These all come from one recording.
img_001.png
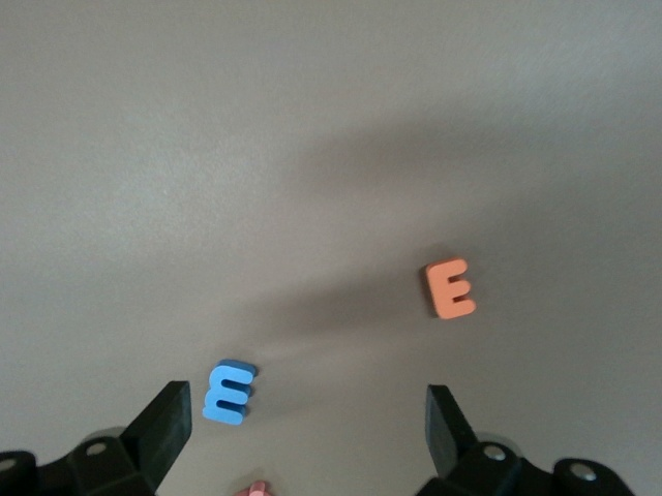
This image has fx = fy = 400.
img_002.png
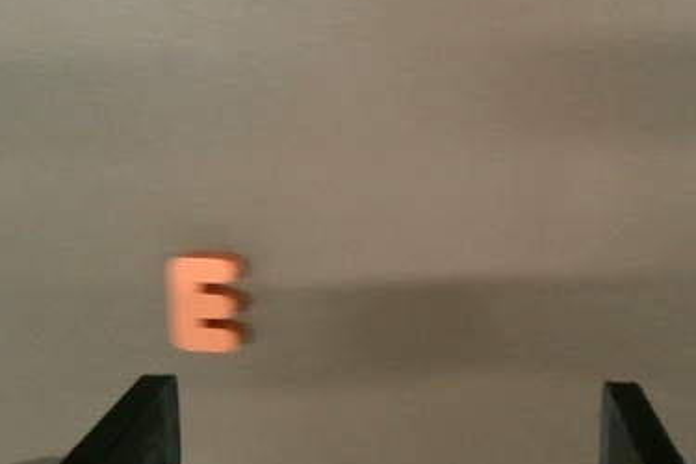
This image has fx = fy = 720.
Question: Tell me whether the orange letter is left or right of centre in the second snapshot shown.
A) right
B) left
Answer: B

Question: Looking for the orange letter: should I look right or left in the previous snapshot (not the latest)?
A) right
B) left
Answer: A

